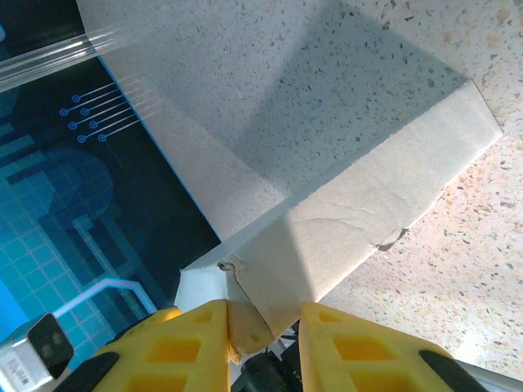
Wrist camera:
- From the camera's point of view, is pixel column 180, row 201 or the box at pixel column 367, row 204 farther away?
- Pixel column 180, row 201, I'd say.
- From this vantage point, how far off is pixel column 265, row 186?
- Close to 36.2 centimeters.
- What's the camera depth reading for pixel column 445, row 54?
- Depth: 13.6 centimeters.
